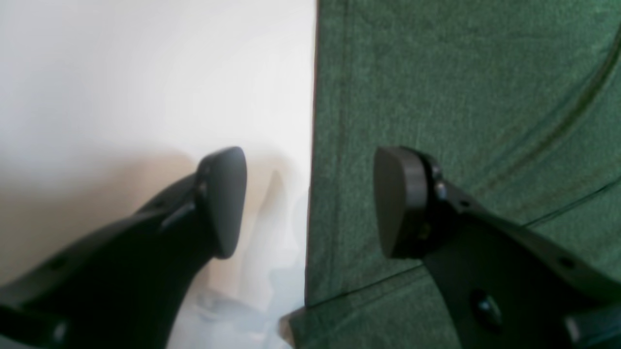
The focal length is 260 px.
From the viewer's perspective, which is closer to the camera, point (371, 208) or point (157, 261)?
point (157, 261)

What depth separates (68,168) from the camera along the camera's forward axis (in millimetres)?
142

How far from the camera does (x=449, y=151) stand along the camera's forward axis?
0.17m

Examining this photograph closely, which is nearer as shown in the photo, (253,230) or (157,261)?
(157,261)

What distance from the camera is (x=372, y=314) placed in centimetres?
16.9

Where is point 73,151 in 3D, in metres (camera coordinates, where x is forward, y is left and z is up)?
(0.142, 0.132, 0.014)

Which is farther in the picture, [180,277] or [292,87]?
[292,87]

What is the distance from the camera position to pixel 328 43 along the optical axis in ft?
0.51

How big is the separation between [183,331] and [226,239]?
4.10 inches

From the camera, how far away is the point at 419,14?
164 mm

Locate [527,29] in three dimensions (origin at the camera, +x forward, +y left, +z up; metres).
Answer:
(0.177, -0.145, 0.101)

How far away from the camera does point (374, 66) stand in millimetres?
162

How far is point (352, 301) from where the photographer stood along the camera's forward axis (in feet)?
0.55

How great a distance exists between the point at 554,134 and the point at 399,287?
158mm

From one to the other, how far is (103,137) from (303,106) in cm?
11.2

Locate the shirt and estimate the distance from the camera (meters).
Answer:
(461, 87), 0.173 meters

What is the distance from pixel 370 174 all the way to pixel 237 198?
0.09 m

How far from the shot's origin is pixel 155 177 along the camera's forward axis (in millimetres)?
147
